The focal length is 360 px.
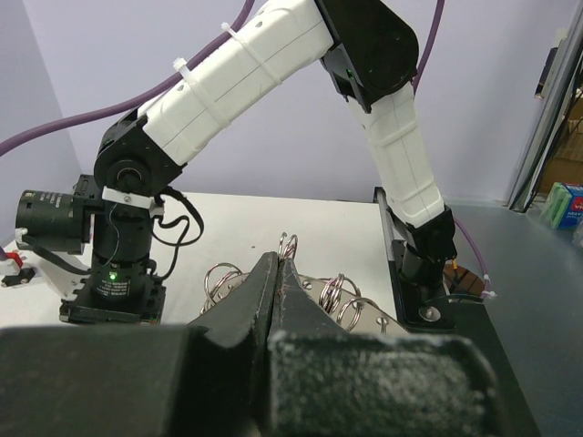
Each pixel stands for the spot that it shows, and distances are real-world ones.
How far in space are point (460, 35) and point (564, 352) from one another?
0.541 m

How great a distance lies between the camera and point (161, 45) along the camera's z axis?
2.349ft

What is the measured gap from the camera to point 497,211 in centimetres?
75.7

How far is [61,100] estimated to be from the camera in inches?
31.76

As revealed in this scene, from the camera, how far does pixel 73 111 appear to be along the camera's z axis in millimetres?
817

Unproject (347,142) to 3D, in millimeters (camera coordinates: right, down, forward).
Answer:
(126, -174, 778)

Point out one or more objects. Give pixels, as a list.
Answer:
- keyring [335,289]

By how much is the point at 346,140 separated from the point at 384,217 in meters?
0.185

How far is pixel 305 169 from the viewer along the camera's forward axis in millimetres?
825

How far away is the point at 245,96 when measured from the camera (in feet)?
1.016

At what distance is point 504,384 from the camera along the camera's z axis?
424 millimetres

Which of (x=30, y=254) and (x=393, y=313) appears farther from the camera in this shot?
(x=393, y=313)

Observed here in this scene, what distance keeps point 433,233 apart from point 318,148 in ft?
1.255

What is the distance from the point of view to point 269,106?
75.7 centimetres

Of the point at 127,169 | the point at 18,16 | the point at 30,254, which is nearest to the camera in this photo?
the point at 127,169

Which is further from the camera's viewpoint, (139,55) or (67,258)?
(139,55)

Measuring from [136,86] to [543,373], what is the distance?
0.871 meters

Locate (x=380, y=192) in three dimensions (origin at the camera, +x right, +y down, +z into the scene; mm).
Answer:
(209, -69, 826)
